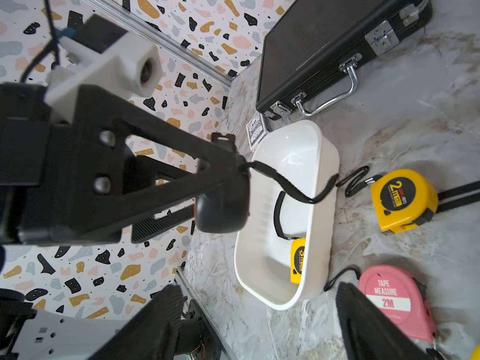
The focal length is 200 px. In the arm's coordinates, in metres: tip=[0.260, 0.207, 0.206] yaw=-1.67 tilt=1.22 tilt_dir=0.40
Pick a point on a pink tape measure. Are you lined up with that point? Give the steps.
Pink tape measure: at (389, 285)
Going straight down, the gripper lands at: (410, 298)
Offset right in the image ≈ -0.015 m
Offset up in the image ≈ 0.011 m
Image right, in the arm's axes = (cos(yaw), sin(yaw)) = (cos(-1.67), sin(-1.67)) = (-0.099, -0.995)
Image up, in the arm's axes = (-sin(yaw), cos(yaw)) = (0.995, -0.099)
Move = offset right * image right + offset up * image up = -0.015 * (-0.099, -0.995) + 0.011 * (0.995, -0.099) = (0.012, 0.014) m
Goal = tip + move = (0.260, 0.207) + (0.012, 0.014) = (0.272, 0.221) m
Length of the move = sqrt(0.012^2 + 0.014^2) = 0.018 m
Lined up (within 0.02 m)? 0.018 < 0.02, so yes
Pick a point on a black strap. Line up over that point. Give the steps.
Black strap: at (353, 268)
Going straight down, the gripper lands at: (410, 298)
Offset right in the image ≈ -0.060 m
Offset up in the image ≈ 0.032 m
Image right, in the arm's axes = (cos(yaw), sin(yaw)) = (cos(-1.67), sin(-1.67)) = (-0.099, -0.995)
Image up, in the arm's axes = (-sin(yaw), cos(yaw)) = (0.995, -0.099)
Move = offset right * image right + offset up * image up = -0.060 * (-0.099, -0.995) + 0.032 * (0.995, -0.099) = (0.038, 0.057) m
Goal = tip + move = (0.260, 0.207) + (0.038, 0.057) = (0.298, 0.264) m
Length of the move = sqrt(0.038^2 + 0.057^2) = 0.069 m
Lined up to begin with (within 0.02 m)? 0.069 >= 0.02, so no
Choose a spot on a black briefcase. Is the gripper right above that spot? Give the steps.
Black briefcase: at (327, 36)
Going straight down, the gripper lands at: (410, 298)
Offset right in the image ≈ 0.011 m, after correcting for the viewing angle (in raw pixels, the point is left of the landing spot)
Offset up in the image ≈ 0.323 m
Image right, in the arm's axes = (cos(yaw), sin(yaw)) = (cos(-1.67), sin(-1.67)) = (-0.099, -0.995)
Image up, in the arm's axes = (-sin(yaw), cos(yaw)) = (0.995, -0.099)
Move = offset right * image right + offset up * image up = 0.011 * (-0.099, -0.995) + 0.323 * (0.995, -0.099) = (0.320, -0.043) m
Goal = tip + move = (0.260, 0.207) + (0.320, -0.043) = (0.580, 0.164) m
Length of the move = sqrt(0.320^2 + (-0.043)^2) = 0.323 m
Lined up (within 0.02 m)? 0.323 >= 0.02, so no
